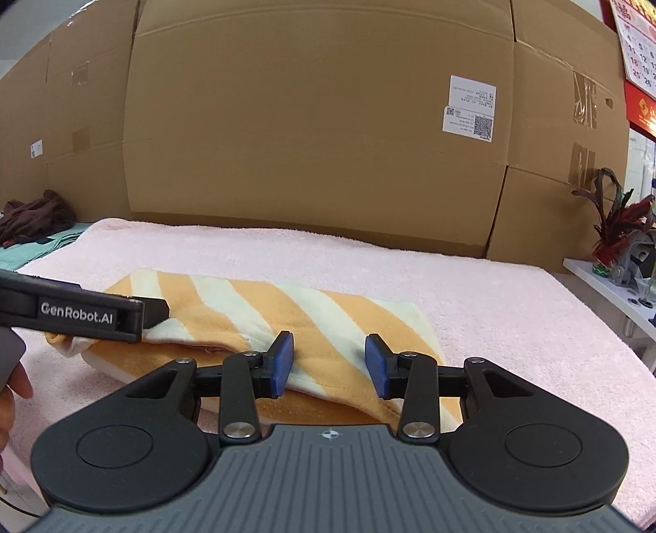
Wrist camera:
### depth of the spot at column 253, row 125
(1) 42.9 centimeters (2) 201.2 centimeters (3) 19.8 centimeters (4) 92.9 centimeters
1

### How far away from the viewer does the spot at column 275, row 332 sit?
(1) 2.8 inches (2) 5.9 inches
2

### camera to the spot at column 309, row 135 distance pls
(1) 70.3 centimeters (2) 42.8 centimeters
2

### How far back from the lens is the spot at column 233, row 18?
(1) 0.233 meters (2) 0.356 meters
2

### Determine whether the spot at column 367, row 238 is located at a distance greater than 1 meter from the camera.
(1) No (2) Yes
1

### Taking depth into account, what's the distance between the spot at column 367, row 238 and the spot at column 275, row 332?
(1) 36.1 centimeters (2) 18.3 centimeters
1

